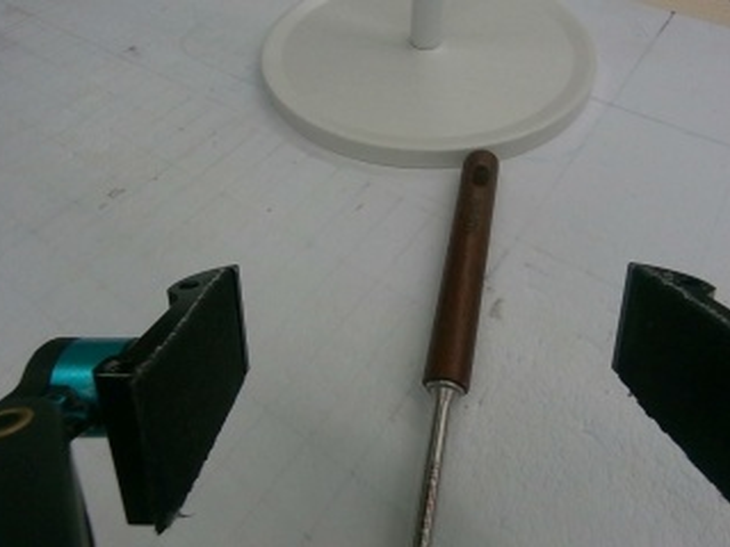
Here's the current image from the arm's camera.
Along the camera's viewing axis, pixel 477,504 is 6.2 in out.
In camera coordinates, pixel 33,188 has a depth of 10.5 in.
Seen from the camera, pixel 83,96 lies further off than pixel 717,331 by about 9.6 in.
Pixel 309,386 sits 7.4 in from the camera.
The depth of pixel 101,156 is 11.0 in.
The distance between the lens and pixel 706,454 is 3.1 in.
